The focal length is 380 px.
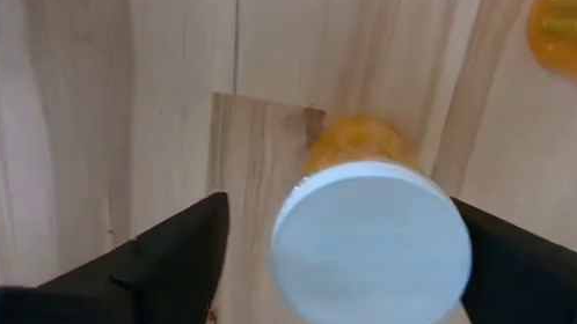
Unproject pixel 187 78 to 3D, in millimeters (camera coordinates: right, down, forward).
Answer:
(-38, -32, 143)

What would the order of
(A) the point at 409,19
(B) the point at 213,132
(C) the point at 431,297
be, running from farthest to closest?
1. (B) the point at 213,132
2. (A) the point at 409,19
3. (C) the point at 431,297

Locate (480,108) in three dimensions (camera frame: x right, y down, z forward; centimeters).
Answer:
(7.0, -2.0, 13.3)

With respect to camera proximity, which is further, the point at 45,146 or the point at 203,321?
the point at 45,146

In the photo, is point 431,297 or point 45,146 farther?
point 45,146

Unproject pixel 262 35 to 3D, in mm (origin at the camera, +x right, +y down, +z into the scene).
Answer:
(-9, -46, 134)

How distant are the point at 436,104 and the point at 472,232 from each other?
62 millimetres

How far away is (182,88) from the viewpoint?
14.5 cm

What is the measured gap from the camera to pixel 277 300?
6.79 inches

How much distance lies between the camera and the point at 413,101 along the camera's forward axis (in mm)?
135

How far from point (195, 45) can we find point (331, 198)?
91 mm

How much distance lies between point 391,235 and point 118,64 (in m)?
0.121

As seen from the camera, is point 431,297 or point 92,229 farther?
point 92,229

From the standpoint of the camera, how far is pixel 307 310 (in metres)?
0.089

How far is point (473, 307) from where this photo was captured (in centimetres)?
8.7

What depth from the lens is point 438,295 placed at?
8.3 centimetres

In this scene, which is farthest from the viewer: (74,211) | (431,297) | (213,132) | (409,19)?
(74,211)

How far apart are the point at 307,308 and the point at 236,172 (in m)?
0.076

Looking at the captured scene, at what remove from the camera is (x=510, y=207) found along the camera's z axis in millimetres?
144

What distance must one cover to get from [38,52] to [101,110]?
0.103ft

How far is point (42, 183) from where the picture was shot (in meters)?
0.167

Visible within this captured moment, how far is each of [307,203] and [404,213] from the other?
20mm

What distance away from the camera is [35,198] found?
0.558ft
